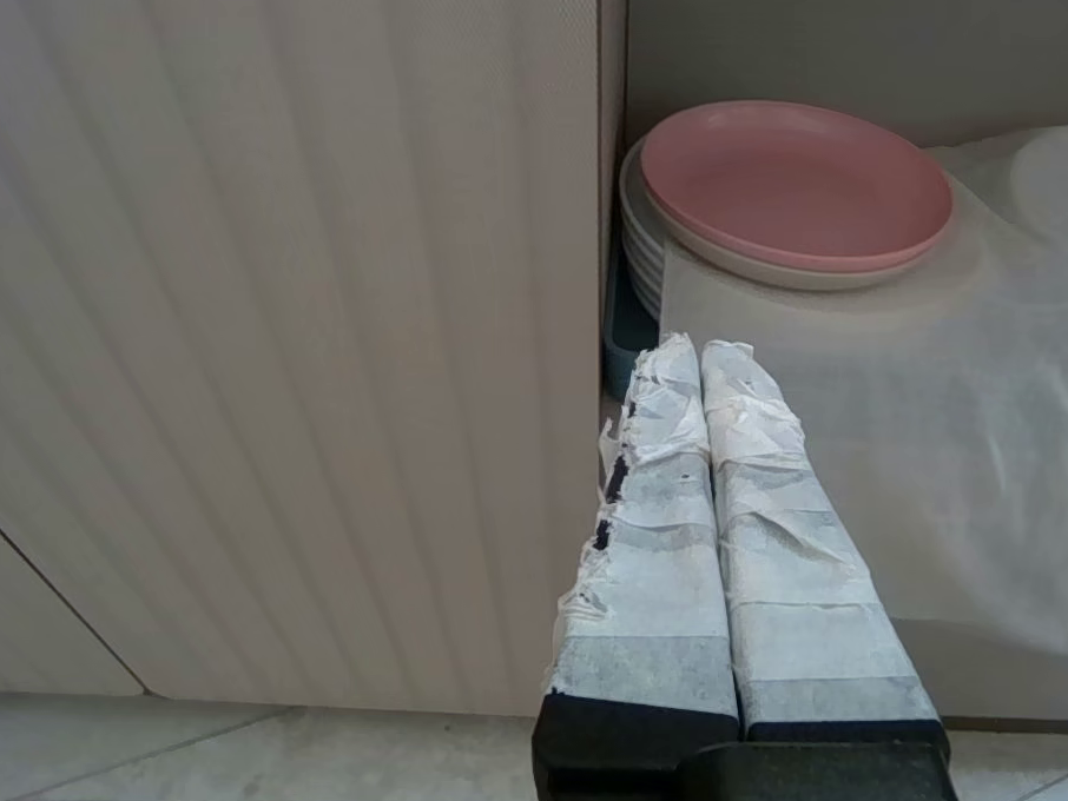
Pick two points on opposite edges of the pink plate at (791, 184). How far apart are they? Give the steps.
Actual size ≈ 18.7 cm
Edge pixels: (641, 155), (949, 216)
Size in the image = √((949 - 641)² + (216 - 155)²) = 314 px
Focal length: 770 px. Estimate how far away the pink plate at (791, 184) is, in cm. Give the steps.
Depth = focal length · actual size / size in the image = 770 · 18.7 / 314 = 45.9 cm
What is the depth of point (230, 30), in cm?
27.2
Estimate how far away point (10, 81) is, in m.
0.29
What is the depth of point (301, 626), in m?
0.55
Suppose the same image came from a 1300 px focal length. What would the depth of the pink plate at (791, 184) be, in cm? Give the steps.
Depth = focal length · actual size / size in the image = 1300 · 18.7 / 314 = 77.4 cm
